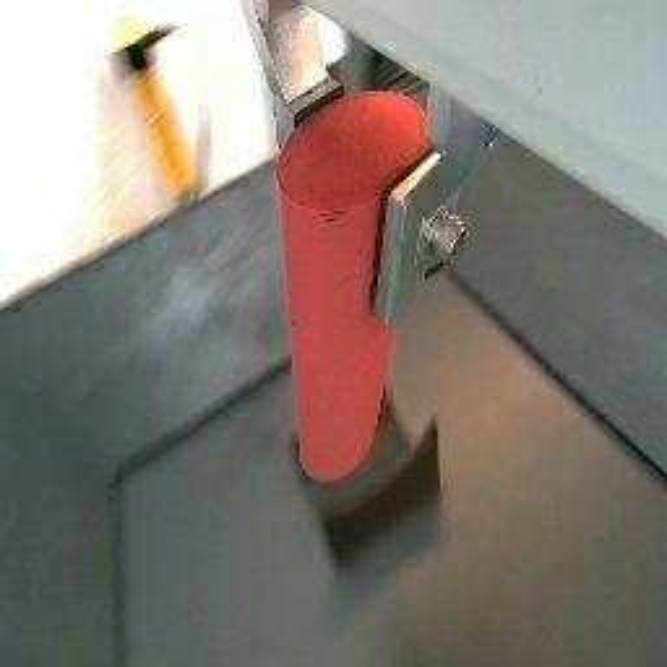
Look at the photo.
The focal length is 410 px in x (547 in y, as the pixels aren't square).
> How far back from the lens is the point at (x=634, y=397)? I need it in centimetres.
38.7 centimetres.
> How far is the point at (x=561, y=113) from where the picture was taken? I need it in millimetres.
Estimated at 67 millimetres.
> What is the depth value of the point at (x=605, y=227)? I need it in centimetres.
It's about 43.7 centimetres away.
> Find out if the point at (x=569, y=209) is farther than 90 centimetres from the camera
no
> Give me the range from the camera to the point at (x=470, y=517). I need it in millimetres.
I'd estimate 385 millimetres.
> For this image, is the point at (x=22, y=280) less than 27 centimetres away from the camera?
no
